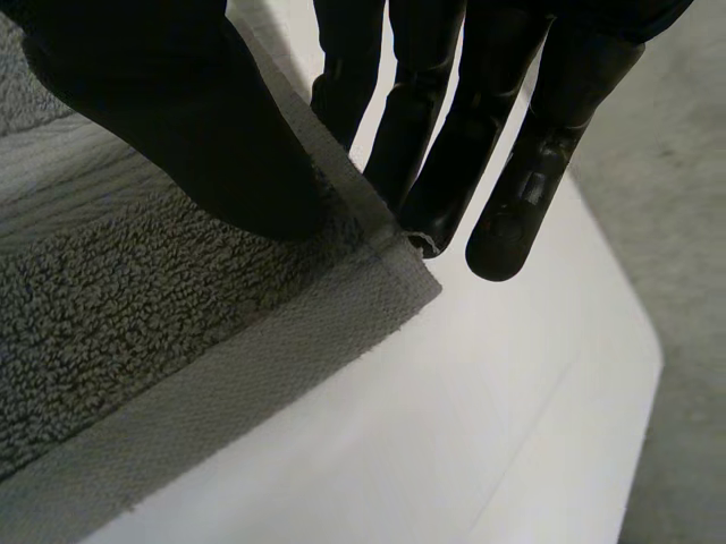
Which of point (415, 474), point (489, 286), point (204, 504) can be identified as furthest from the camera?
point (489, 286)

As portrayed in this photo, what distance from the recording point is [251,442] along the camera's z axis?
19.5 cm

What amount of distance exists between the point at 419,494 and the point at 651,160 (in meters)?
0.51

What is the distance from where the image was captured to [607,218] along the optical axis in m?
0.59

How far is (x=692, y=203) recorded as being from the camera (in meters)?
0.53

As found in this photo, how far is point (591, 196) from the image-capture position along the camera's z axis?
59.3 cm

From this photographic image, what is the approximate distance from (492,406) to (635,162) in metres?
0.42

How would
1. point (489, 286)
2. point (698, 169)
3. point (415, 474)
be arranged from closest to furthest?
1. point (415, 474)
2. point (489, 286)
3. point (698, 169)

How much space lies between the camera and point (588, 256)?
0.50 meters

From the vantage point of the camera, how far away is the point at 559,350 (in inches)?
15.09

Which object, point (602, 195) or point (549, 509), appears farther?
point (602, 195)

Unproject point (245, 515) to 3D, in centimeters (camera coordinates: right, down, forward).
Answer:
(-4.7, 10.3, 18.5)

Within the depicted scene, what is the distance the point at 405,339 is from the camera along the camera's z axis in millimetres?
270

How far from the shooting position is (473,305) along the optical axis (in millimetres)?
323

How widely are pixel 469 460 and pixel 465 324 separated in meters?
0.09

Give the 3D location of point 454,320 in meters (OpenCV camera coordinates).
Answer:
(0.064, 0.035, 0.303)

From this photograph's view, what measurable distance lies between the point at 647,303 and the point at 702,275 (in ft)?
0.24

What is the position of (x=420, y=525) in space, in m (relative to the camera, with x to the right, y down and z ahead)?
(0.032, 0.136, 0.235)

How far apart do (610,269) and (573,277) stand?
0.392 ft

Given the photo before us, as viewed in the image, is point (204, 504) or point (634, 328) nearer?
point (204, 504)

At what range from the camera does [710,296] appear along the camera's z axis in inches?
21.55

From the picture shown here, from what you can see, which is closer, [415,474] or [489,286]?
[415,474]

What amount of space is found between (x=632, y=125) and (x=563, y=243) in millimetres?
207
